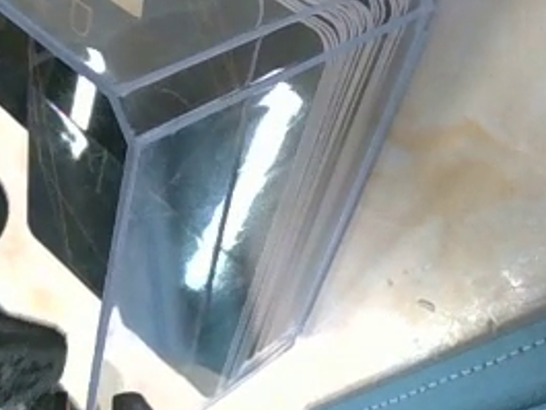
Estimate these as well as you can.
Behind pixel (112, 17), at a greater camera distance, sits pixel (15, 48), by 9.7 cm.
Comparing pixel (289, 316) and pixel (462, 52), the smaller distance from the camera belongs to pixel (462, 52).
Between pixel (378, 209) and pixel (190, 244), the lens is nearest to pixel (190, 244).
The distance between the lens and pixel (132, 291) is 12.3 cm.
The distance separating pixel (190, 244) and pixel (378, 209) is roughly 5.1 cm.
Straight-line distance, pixel (462, 52) to pixel (112, 17): 5.5 cm.
